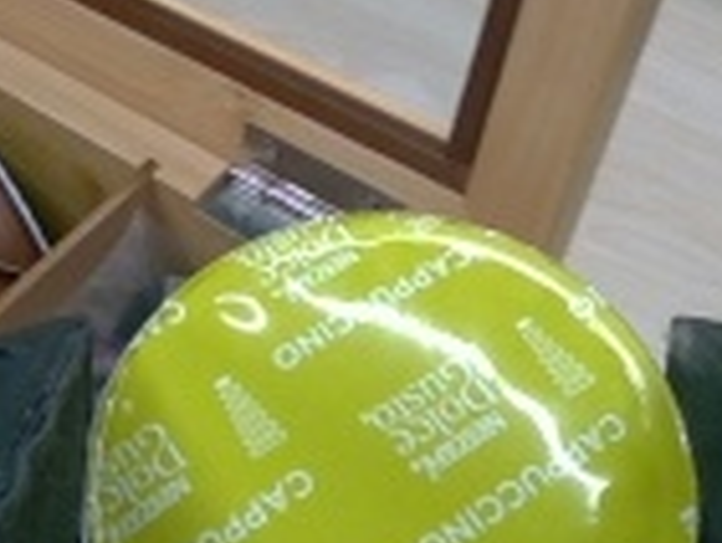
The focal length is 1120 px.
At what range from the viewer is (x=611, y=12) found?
17.5 cm

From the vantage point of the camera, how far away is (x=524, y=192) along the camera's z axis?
0.639 ft

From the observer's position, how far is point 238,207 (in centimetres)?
22.1

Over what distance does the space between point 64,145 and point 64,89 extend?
0.012m

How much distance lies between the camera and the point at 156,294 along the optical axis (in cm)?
22.8

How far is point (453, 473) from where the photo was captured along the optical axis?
0.273ft

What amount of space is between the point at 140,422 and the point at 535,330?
0.105 ft

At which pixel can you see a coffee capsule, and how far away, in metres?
(401, 453), 0.084 metres

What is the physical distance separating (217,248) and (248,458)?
0.141 meters

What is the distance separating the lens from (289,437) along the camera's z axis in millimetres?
85

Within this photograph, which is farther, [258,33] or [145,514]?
[258,33]

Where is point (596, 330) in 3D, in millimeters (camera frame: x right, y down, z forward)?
(18, 5, 90)

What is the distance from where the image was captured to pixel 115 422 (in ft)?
0.285

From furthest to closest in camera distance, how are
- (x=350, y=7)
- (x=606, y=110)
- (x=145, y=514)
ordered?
(x=350, y=7)
(x=606, y=110)
(x=145, y=514)

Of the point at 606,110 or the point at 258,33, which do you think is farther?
the point at 258,33

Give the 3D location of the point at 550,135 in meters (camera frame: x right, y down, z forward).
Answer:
(0.031, -0.022, 0.188)

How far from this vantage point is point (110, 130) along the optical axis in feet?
0.759

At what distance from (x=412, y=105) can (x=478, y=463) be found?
0.134m
